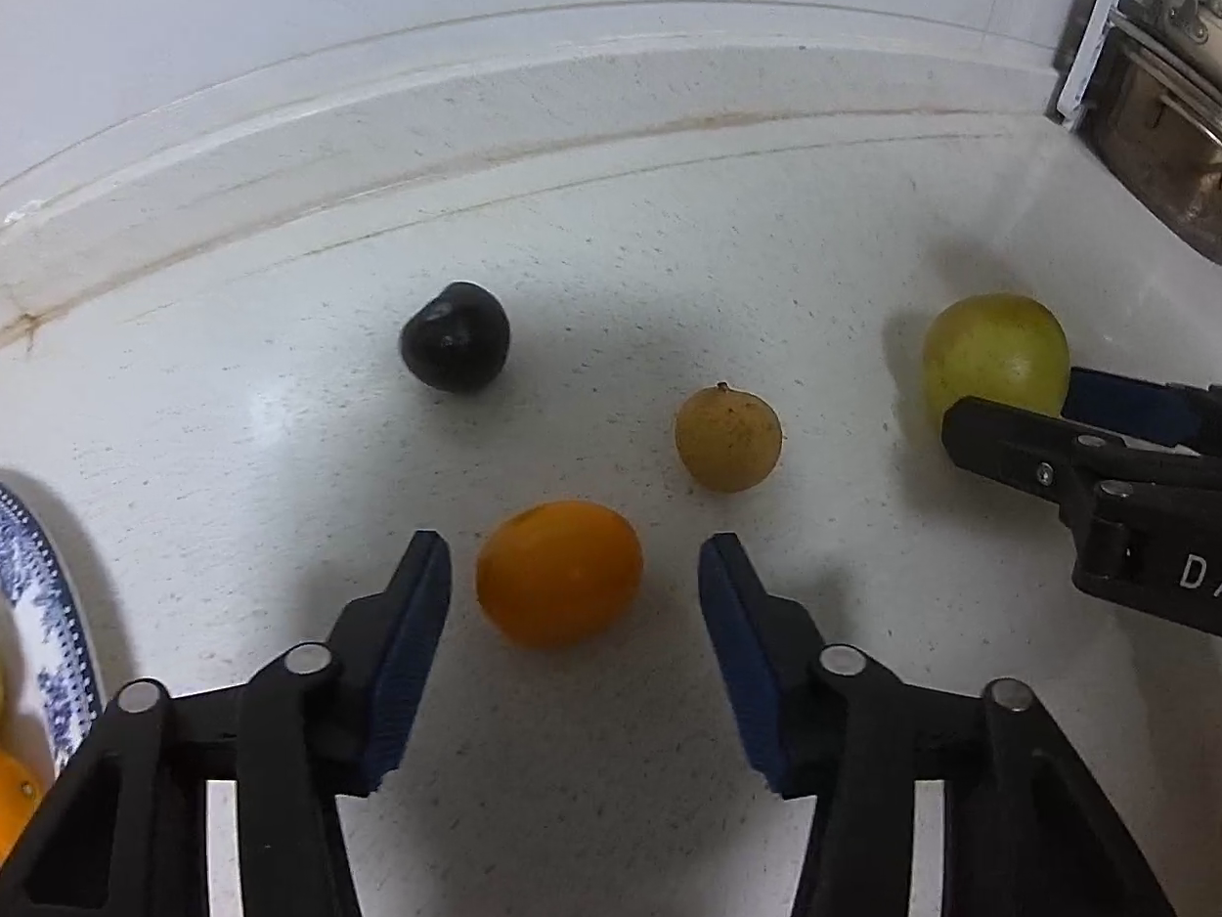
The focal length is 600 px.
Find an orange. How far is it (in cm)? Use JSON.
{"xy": [559, 572], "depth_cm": 11.0}
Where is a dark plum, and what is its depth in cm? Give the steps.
Position in the image: (454, 350)
Opposite edges: (420, 380), (499, 302)
Size in the image = √((499 - 420)² + (380 - 302)²) = 111 px
Real size ≈ 2.9 cm
Depth = focal length × real size / size in the image = 600 × 2.9 / 111 = 15.7 cm
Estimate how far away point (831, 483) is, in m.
0.152
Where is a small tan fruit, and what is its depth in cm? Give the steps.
Position in the image: (728, 437)
Opposite edges: (700, 390), (758, 484)
Size in the image = √((758 - 700)² + (484 - 390)²) = 110 px
Real size ≈ 2.7 cm
Depth = focal length × real size / size in the image = 600 × 2.7 / 110 = 14.7 cm
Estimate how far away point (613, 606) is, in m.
0.114
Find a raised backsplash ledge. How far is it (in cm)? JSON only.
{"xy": [482, 119], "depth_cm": 22.3}
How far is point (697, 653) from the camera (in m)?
0.125
